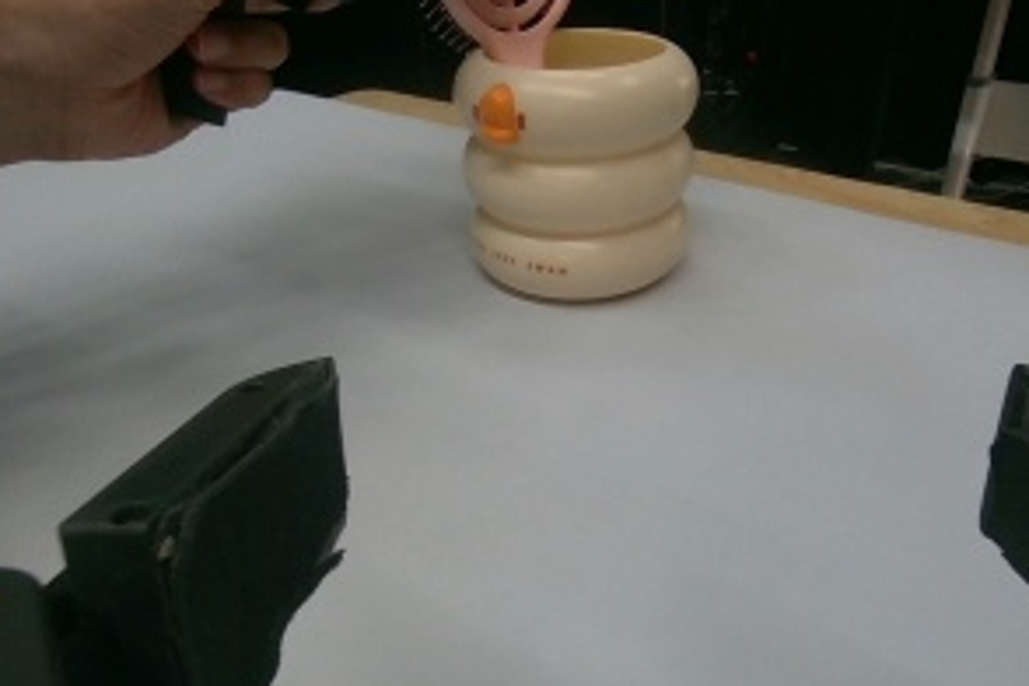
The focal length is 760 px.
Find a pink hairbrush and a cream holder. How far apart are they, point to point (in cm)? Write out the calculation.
Pink hairbrush: at (509, 12), depth ≈ 30.9 cm
Cream holder: at (579, 155), depth ≈ 29.7 cm
Difference across the image ≈ 6.8 cm
Depth difference = 30.9 − 29.7 = 1.2 cm
Total distance = √(difference across the image² + depth difference²) = √(6.8² + 1.2²) = 6.9 cm
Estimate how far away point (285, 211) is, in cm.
43.3
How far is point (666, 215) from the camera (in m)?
0.332
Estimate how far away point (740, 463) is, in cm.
24.9
